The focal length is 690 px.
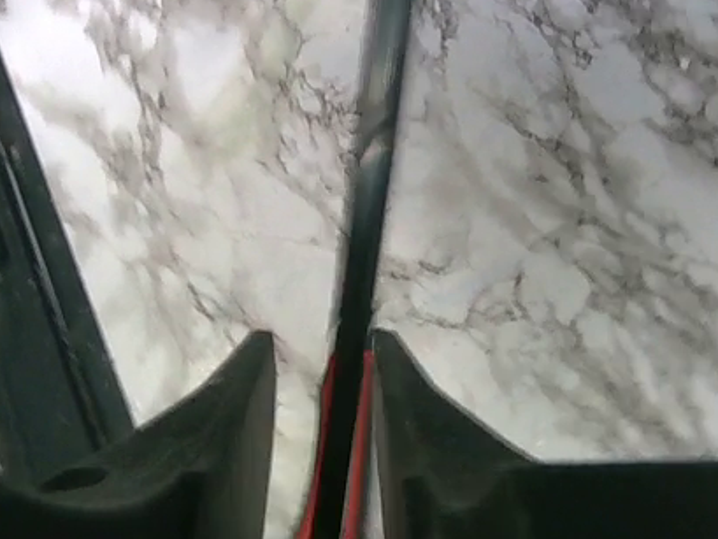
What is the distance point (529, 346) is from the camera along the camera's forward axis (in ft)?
1.259

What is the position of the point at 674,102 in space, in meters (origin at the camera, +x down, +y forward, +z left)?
(-0.099, 0.408, -0.188)

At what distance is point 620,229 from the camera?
1.286 feet

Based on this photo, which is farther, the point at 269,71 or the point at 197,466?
the point at 269,71

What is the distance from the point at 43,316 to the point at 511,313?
1.009 feet

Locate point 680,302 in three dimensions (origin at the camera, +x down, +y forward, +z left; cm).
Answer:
(1.8, 37.3, -17.4)

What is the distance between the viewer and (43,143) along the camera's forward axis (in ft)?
1.664

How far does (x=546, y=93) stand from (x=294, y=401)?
244mm

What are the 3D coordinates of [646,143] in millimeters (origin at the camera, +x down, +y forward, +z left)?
(-75, 404, -170)

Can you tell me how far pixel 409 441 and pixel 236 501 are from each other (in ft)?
0.092

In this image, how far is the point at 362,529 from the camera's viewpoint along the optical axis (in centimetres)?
36.6

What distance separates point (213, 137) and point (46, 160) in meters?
0.132

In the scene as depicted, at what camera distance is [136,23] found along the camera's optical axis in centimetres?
52.4

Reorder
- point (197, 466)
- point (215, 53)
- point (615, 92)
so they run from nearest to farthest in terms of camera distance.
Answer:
1. point (197, 466)
2. point (615, 92)
3. point (215, 53)

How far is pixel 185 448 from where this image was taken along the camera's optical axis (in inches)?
3.38

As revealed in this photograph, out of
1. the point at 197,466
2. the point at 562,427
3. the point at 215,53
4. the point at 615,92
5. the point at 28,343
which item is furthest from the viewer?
the point at 215,53

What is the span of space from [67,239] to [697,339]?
0.403 meters

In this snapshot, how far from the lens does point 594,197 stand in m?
0.401

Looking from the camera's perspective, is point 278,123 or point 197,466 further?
point 278,123

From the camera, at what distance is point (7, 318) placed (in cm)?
46.5

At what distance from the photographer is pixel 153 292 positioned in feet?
1.467

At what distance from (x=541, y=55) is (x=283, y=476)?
0.303 m

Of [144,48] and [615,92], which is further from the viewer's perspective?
[144,48]
